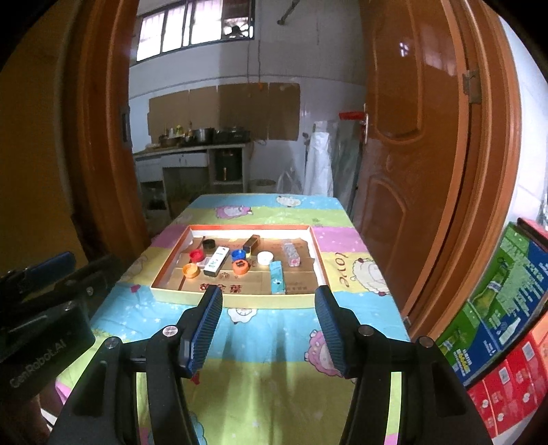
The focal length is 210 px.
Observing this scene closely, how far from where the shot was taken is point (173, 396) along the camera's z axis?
4.6 centimetres

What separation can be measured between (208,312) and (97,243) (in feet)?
1.299

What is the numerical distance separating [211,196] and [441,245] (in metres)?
0.833

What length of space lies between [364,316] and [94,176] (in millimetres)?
543

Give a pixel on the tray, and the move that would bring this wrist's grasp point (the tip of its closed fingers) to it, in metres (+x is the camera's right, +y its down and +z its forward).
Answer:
(240, 298), offset (-0.046, 0.059, 0.176)

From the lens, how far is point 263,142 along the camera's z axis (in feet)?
7.018

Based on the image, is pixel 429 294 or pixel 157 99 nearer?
pixel 429 294

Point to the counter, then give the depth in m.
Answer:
(274, 394), 0.198 m

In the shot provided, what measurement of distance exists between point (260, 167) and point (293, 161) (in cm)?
37.4

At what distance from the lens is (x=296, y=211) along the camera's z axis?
0.662 metres

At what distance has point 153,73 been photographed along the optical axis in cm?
172.1

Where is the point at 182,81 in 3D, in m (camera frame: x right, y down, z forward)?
(-1.010, -1.761, 1.805)

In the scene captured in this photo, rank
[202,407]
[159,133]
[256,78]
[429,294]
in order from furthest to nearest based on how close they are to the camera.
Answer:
[159,133], [256,78], [429,294], [202,407]

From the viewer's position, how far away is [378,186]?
3.116 ft

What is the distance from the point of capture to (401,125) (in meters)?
0.641

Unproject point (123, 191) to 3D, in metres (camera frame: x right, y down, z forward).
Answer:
(-0.319, -0.094, 0.371)

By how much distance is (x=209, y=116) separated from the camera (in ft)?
6.639

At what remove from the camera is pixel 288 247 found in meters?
0.433

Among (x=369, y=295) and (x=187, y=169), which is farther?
(x=187, y=169)
